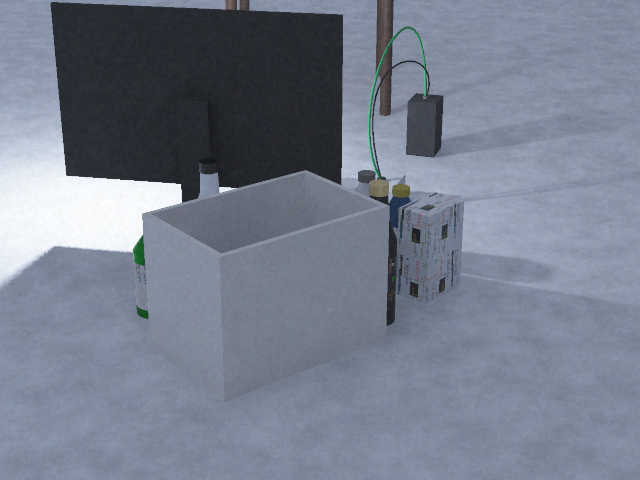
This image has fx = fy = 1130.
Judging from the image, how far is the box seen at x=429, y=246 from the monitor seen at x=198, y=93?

0.50 metres

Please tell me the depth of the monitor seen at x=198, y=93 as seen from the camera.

1.97 metres

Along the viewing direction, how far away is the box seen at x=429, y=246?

1.82 metres

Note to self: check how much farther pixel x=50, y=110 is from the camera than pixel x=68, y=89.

0.85 metres

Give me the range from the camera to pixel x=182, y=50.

1.95 metres

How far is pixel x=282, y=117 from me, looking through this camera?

1.96 metres

